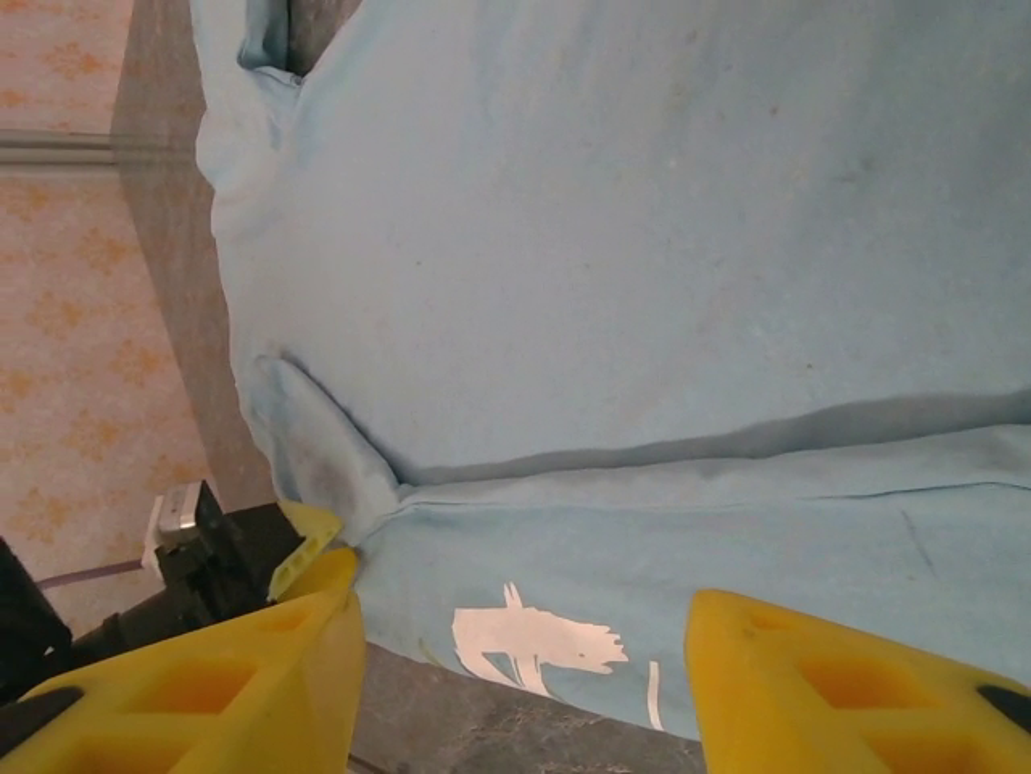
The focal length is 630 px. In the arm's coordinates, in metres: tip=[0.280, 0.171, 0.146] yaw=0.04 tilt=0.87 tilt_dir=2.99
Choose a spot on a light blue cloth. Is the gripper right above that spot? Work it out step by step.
Light blue cloth: at (656, 282)
Going straight down, the gripper lands at: (875, 416)
Offset right in the image ~ -0.075 m
Offset up in the image ~ 0.028 m
Image right, in the arm's axes = (cos(yaw), sin(yaw)) = (cos(0.04), sin(0.04)) = (0.999, 0.040)
Image up, in the arm's axes = (-sin(yaw), cos(yaw)) = (-0.040, 0.999)
Move = offset right * image right + offset up * image up = -0.075 * (0.999, 0.040) + 0.028 * (-0.040, 0.999) = (-0.076, 0.025) m
Target = tip + move = (0.280, 0.171) + (-0.076, 0.025) = (0.204, 0.196) m
Length of the move = sqrt((-0.076)**2 + 0.025**2) = 0.080 m
Lined up (within 0.02 m)? 0.080 >= 0.02, so no
